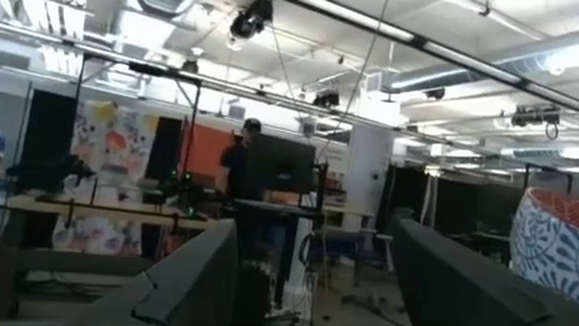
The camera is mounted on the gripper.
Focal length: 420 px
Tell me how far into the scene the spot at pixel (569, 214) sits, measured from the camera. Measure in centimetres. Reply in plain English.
The spot at pixel (569, 214) sits 19.7 centimetres from the camera.
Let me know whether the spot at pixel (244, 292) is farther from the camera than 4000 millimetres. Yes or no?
no
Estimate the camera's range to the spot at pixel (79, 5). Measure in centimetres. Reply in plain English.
In this image, the depth of the spot at pixel (79, 5) is roughly 389.5 centimetres.
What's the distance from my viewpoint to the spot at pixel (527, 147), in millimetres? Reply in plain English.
From the viewpoint of this photo, the spot at pixel (527, 147) is 5571 millimetres away.
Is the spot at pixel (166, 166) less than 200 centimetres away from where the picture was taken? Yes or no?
no
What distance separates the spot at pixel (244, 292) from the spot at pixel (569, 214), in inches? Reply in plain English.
Straight-line distance, the spot at pixel (244, 292) to the spot at pixel (569, 214): 102.4 inches.
